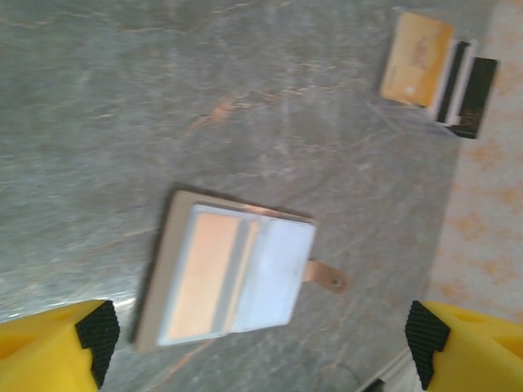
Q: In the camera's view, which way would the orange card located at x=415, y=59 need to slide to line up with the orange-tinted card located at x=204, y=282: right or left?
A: left
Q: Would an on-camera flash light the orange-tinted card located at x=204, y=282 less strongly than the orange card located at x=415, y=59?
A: no
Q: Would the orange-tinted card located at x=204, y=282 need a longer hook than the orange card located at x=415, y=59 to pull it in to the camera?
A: no
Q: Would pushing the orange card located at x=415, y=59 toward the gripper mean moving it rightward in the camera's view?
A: no
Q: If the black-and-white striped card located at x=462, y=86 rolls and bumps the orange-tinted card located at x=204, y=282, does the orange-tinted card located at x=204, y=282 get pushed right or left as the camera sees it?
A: left
